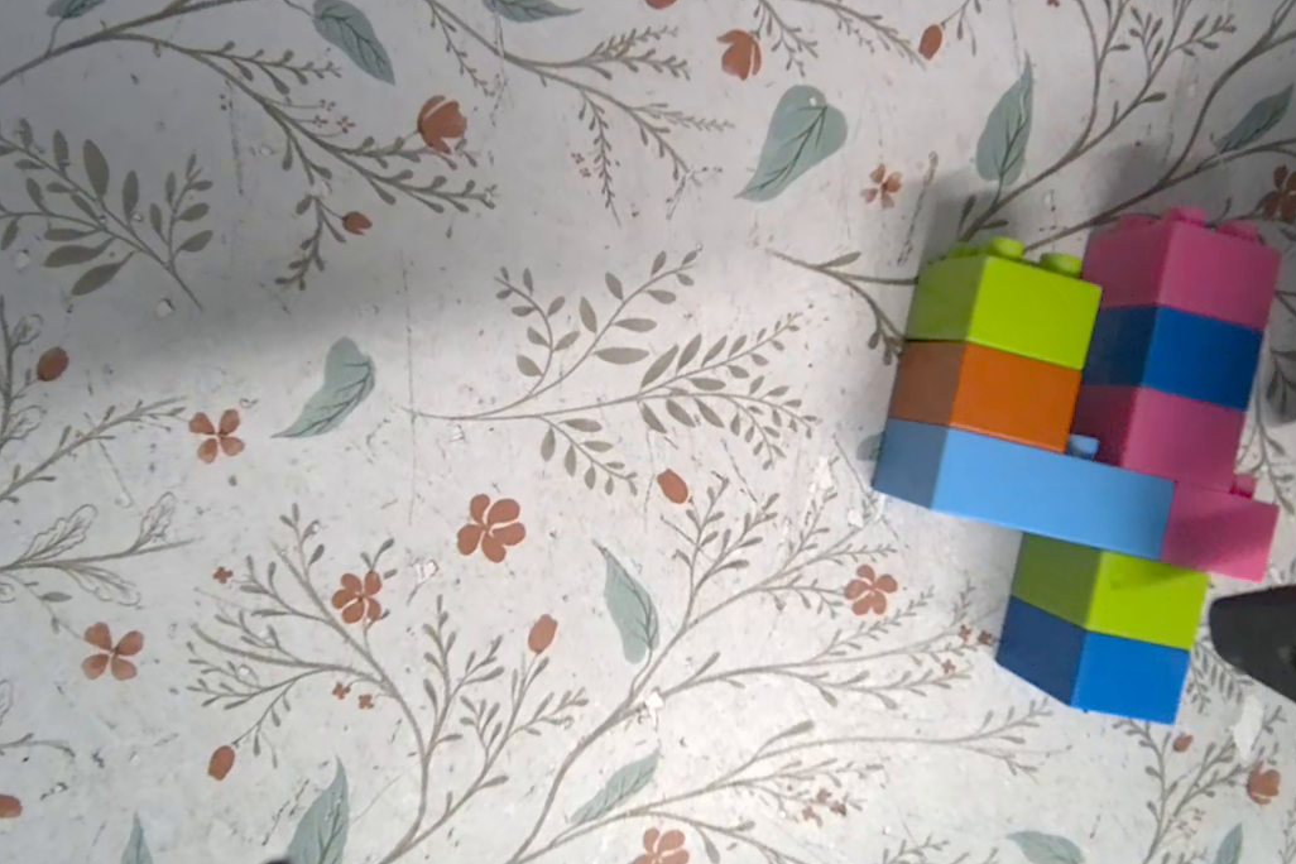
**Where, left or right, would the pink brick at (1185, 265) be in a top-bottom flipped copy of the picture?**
right

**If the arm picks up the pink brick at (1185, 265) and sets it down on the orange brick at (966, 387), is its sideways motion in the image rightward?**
no

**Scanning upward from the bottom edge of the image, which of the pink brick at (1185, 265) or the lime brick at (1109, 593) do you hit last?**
the pink brick

